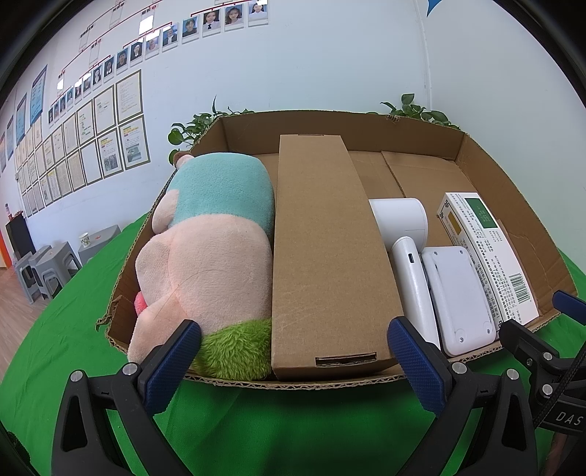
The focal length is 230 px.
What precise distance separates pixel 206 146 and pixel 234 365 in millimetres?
278

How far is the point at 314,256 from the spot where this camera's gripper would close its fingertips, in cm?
3.9

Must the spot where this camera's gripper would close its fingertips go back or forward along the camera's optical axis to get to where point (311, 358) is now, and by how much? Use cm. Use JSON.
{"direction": "back", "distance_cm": 2.5}

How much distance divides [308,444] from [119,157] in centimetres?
173.6

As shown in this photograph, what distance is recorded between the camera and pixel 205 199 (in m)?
0.145

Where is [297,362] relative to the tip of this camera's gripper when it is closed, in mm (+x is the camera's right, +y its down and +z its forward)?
(2, 20, -26)

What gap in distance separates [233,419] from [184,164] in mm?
209

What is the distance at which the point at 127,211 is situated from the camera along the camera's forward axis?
1300 millimetres

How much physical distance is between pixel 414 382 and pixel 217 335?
0.100 m

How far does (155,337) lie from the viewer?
0.312 feet

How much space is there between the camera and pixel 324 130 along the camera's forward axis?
32.6 cm

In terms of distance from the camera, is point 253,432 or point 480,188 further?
point 480,188

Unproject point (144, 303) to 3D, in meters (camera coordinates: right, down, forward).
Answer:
(-0.099, 0.033, 0.123)

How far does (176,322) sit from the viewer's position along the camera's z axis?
0.347 feet

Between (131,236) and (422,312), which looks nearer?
(422,312)

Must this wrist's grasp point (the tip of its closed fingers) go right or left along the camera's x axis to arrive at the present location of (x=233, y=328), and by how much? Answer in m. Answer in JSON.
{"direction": "left", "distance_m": 0.032}

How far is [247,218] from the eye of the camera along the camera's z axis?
6.00 inches

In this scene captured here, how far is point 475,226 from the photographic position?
0.620ft

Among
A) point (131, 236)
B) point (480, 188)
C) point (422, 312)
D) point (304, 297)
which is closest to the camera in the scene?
point (304, 297)

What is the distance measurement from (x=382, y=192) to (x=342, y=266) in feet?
0.639

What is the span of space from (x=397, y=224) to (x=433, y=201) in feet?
0.490

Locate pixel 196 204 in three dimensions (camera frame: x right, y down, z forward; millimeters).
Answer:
(-67, -34, 143)

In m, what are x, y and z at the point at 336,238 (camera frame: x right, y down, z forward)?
(0.030, -0.011, 0.155)

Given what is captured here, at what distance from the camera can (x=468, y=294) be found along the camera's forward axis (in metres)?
0.159

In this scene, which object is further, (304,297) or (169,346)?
(304,297)

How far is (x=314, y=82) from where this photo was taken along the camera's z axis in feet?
2.910

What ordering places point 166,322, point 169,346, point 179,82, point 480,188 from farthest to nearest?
1. point 179,82
2. point 480,188
3. point 166,322
4. point 169,346
